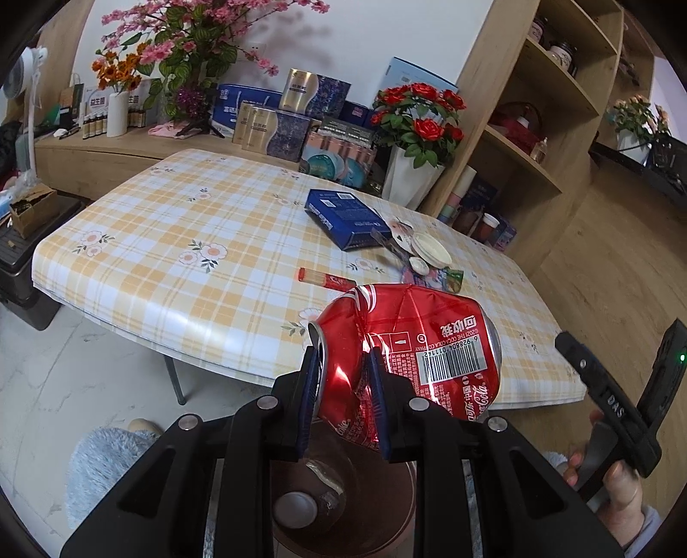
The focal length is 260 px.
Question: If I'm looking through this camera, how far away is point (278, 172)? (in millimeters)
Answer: 639 millimeters.

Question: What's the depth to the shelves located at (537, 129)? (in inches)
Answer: The depth is 29.1 inches.

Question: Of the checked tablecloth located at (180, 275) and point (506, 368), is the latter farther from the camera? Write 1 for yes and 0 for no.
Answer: 1

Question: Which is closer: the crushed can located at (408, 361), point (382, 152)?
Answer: Pretty sure it's the crushed can located at (408, 361).

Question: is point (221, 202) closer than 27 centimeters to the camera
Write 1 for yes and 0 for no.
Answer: 0

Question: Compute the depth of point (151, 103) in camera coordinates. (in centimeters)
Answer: The depth is 66.1 centimeters.

